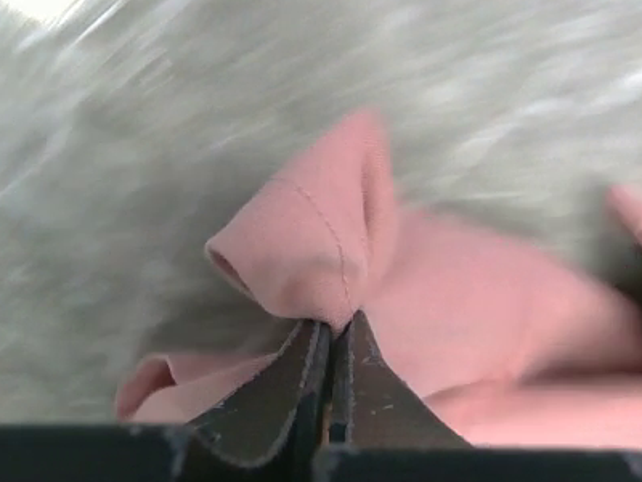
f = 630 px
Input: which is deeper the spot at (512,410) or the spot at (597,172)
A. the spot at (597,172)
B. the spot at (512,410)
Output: A
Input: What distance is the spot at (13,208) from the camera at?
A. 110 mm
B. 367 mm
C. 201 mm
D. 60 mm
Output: C
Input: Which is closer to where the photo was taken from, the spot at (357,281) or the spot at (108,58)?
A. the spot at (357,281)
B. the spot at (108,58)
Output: A
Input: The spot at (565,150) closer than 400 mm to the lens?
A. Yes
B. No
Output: A
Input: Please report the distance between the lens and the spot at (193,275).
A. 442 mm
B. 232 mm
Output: B
